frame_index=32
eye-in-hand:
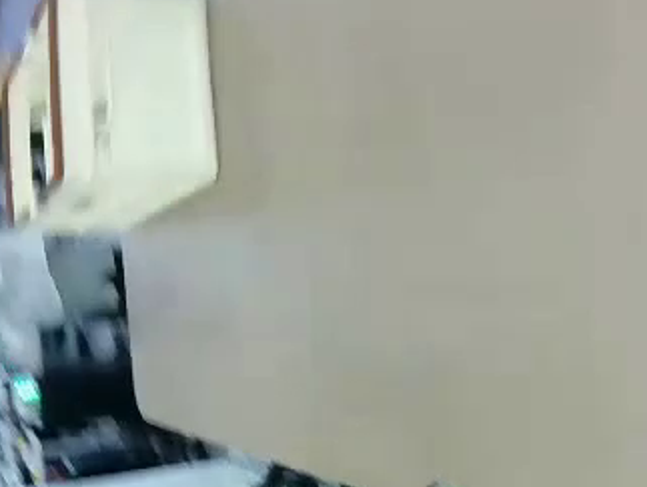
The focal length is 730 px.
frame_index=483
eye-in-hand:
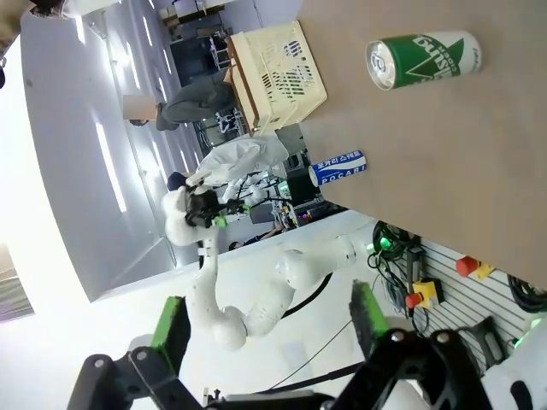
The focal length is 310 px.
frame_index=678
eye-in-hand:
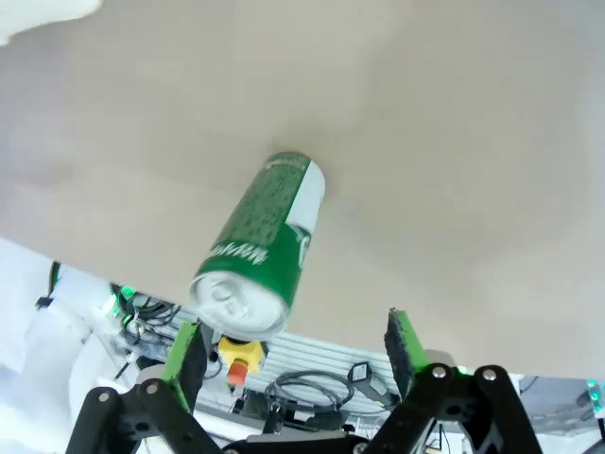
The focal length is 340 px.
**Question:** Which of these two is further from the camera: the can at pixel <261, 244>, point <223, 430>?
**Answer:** Point <223, 430>.

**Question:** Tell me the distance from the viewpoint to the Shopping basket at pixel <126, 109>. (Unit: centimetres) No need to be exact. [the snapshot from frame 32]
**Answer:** About 83 cm.

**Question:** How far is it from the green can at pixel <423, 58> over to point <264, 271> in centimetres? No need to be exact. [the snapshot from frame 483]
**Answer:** About 186 cm.

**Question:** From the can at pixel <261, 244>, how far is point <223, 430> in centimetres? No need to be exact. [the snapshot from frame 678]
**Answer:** About 87 cm.

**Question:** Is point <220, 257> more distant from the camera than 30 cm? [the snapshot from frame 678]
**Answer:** No.

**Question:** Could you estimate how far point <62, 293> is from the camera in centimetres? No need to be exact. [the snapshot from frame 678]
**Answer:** About 51 cm.

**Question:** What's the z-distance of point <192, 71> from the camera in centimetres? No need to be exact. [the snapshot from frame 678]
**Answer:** About 22 cm.

